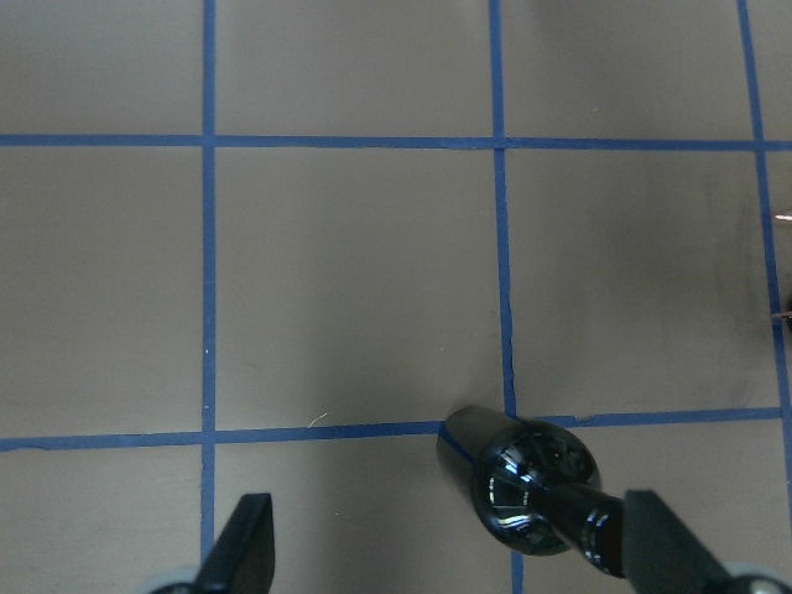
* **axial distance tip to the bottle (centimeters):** 13.7
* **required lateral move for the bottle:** right
